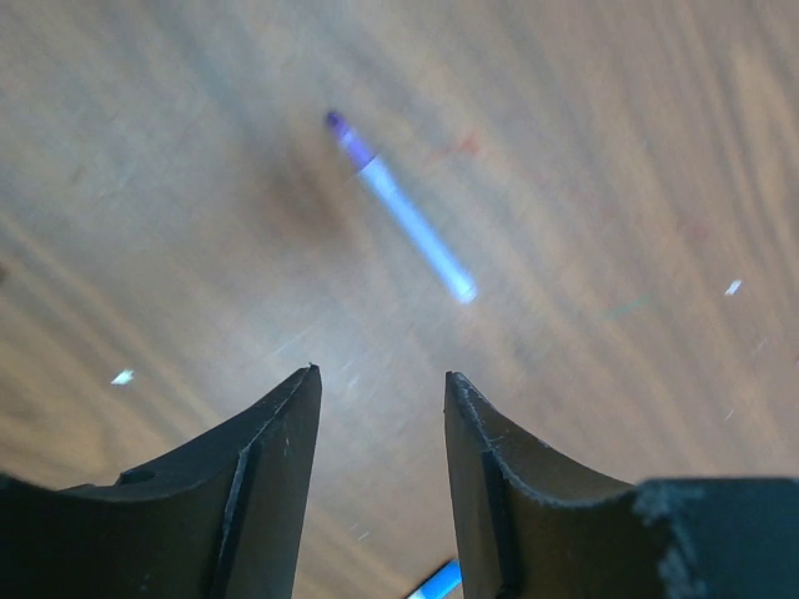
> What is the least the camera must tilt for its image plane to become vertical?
Roughly 69°.
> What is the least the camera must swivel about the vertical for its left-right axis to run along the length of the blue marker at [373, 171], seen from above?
Roughly 52°.
